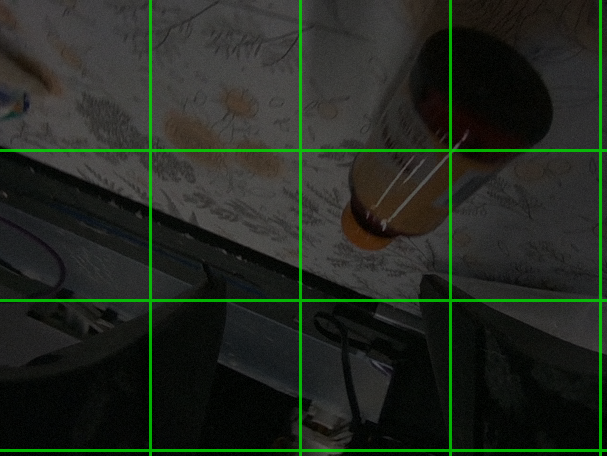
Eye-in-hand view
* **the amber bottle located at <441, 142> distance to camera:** 11.6 centimeters
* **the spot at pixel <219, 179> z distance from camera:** 27.1 centimeters
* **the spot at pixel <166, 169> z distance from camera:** 28.7 centimeters
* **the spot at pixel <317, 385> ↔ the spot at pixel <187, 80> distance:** 55.9 centimeters
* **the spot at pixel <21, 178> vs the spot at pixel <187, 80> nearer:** the spot at pixel <187, 80>
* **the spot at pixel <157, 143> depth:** 26.5 centimeters
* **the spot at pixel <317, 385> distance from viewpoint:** 65.3 centimeters
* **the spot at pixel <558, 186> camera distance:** 16.4 centimeters
